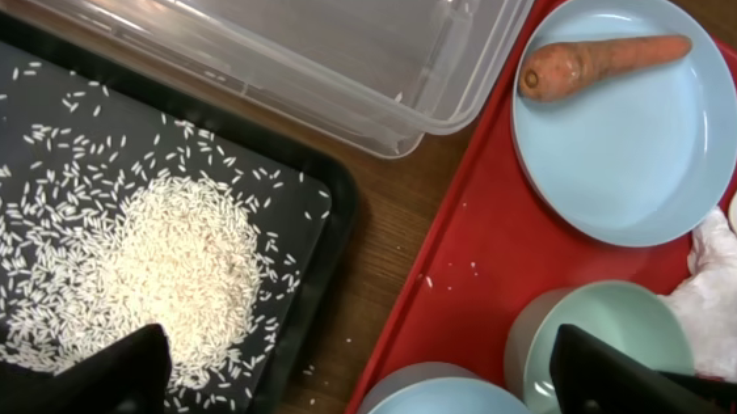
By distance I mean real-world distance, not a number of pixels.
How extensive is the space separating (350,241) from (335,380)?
9.0cm

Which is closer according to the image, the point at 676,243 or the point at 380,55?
the point at 380,55

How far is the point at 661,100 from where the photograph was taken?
325 mm

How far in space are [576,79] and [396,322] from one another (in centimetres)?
19.7

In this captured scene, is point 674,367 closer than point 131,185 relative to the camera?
No

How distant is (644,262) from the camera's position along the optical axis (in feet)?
1.051

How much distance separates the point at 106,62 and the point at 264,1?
0.103 meters

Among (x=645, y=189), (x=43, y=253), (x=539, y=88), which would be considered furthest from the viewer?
(x=645, y=189)

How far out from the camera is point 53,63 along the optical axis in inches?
9.67

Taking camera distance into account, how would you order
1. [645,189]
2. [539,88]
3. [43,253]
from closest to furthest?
[43,253], [539,88], [645,189]

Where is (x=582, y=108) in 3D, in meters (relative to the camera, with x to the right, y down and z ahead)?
(0.158, -0.073, 0.311)

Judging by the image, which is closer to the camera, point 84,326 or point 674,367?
point 84,326

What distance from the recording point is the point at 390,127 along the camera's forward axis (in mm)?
280

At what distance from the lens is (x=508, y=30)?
192mm

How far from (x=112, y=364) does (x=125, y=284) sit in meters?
0.199

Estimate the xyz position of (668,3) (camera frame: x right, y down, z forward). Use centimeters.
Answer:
(22.2, -15.1, 31.0)

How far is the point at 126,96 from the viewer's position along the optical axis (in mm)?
253

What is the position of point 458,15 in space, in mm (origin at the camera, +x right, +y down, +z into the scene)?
(63, -135, 294)

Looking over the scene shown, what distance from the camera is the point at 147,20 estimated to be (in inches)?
9.81

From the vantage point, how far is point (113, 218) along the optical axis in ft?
0.816

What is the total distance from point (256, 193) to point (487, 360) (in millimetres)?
191

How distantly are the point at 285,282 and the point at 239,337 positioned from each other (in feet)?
0.140

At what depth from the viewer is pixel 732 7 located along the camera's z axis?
0.349m
